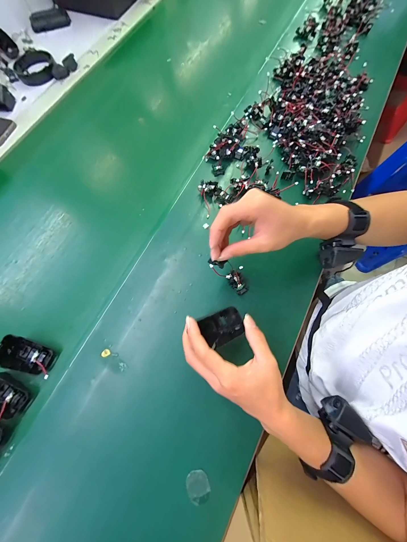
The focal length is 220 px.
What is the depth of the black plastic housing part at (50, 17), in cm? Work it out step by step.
Opposite edges: (30, 24), (68, 15)
Physical size ≈ 11.2 cm
Size in pixels = √((68 - 30)² + (24 - 15)²) = 39 px
Distance = focal length · physical size / size in pixels = 220 · 11.2 / 39 = 63.2 cm
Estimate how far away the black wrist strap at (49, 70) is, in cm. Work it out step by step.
Opposite edges: (14, 63), (75, 71)
Physical size ≈ 15.5 cm
Size in pixels = √((75 - 14)² + (71 - 63)²) = 62 px
Distance = focal length · physical size / size in pixels = 220 · 15.5 / 62 = 55.0 cm
